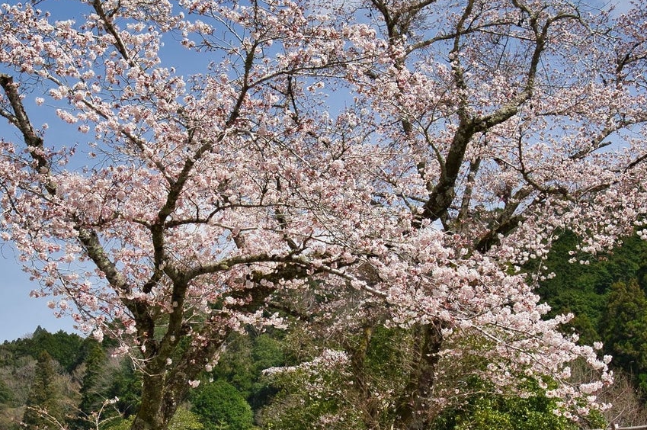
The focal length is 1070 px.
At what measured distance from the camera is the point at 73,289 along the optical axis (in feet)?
30.6

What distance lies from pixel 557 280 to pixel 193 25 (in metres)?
29.4

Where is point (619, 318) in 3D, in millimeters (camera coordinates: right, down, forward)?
(9387, 3304, 34654)

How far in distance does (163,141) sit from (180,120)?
28cm

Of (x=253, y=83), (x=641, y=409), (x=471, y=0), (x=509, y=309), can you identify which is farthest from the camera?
(x=641, y=409)

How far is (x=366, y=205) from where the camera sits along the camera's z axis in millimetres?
10874

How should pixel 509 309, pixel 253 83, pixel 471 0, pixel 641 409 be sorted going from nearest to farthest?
pixel 253 83, pixel 509 309, pixel 471 0, pixel 641 409

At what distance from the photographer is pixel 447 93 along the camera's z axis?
13.0 meters

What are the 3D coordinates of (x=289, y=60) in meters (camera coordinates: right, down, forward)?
(-0.28, -1.27, 8.92)

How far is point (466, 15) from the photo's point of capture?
549 inches

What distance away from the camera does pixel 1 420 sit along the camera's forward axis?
3340 cm

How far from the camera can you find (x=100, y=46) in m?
9.08

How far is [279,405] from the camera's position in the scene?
630 inches

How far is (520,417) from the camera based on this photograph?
14.8m

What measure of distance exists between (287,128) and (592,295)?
2850 cm

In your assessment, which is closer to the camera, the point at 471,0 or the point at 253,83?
the point at 253,83

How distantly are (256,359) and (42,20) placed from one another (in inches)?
1256

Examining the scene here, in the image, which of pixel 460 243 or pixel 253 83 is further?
pixel 460 243

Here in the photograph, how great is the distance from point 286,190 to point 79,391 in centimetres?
3020

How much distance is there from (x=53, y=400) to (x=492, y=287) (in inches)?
991

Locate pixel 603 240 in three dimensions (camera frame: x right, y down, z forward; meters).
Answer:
(3.63, 0.34, 14.23)

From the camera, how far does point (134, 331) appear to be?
30.4 feet

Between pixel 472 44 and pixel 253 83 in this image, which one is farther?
pixel 472 44
